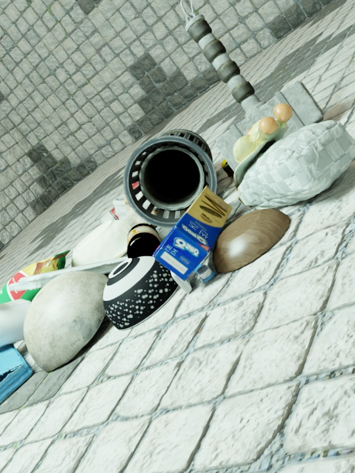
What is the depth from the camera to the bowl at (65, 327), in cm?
94.7
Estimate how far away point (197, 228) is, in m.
0.818
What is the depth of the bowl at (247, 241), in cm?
78.5
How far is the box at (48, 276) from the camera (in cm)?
111.3
